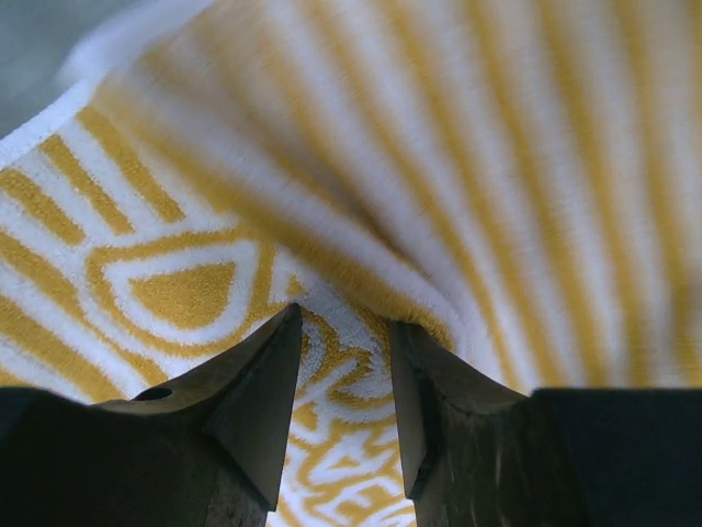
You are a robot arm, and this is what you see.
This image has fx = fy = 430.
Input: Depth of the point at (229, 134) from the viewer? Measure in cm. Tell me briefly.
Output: Somewhere near 12cm.
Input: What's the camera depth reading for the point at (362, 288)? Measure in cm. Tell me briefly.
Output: Roughly 13cm.
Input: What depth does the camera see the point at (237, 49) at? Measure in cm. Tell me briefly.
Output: 11cm or so.
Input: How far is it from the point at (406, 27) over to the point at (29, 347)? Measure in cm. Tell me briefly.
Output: About 15cm, straight-line.
